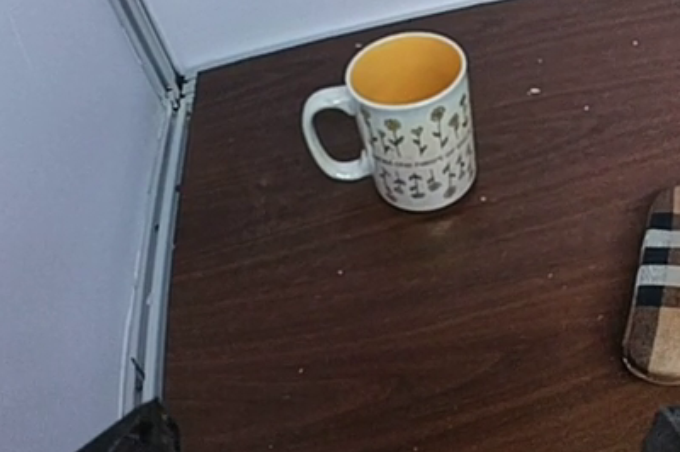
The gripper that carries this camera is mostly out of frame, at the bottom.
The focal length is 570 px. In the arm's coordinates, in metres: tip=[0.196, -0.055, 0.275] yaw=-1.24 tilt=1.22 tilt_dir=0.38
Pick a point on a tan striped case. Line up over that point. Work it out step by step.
Tan striped case: pixel (668, 345)
Where the gripper would land: below the image
Error right in the image ≈ 0.129 m
Error up in the image ≈ 0.113 m
Image right, in the arm's axes = (cos(yaw), sin(yaw)) = (cos(-1.24), sin(-1.24)) = (0.325, -0.946)
Image up, in the arm's axes = (-sin(yaw), cos(yaw)) = (0.946, 0.325)
Move = error right × image right + error up × image up = 0.129 × (0.325, -0.946) + 0.113 × (0.946, 0.325) = (0.149, -0.085) m
New position = tip + move = (0.196, -0.055) + (0.149, -0.085) = (0.345, -0.140) m
Distance to move = √(0.149² + (-0.085)²) = 0.172 m
Lined up before moving (within 0.02 m)? 0.172 ≥ 0.02, so no
